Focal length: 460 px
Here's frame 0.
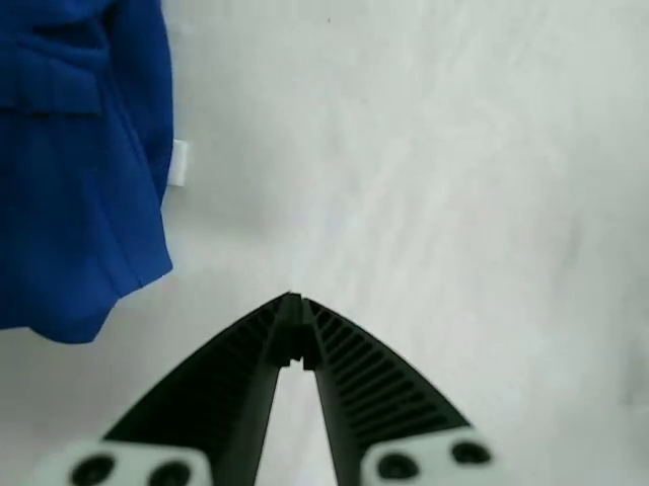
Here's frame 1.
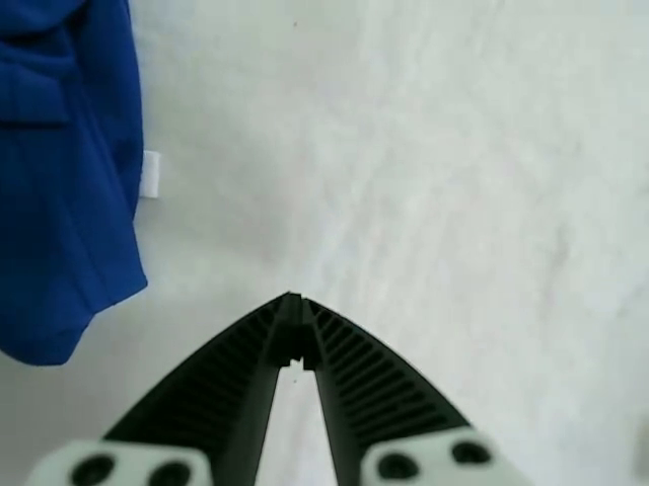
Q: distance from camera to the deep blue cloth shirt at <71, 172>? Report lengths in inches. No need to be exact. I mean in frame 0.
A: around 5 inches
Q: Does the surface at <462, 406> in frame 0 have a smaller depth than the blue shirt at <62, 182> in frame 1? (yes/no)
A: no
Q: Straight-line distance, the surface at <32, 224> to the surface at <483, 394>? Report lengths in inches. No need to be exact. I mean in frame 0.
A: around 6 inches
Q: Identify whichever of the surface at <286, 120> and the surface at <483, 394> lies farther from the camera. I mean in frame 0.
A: the surface at <483, 394>
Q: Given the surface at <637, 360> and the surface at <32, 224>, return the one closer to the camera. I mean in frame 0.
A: the surface at <32, 224>
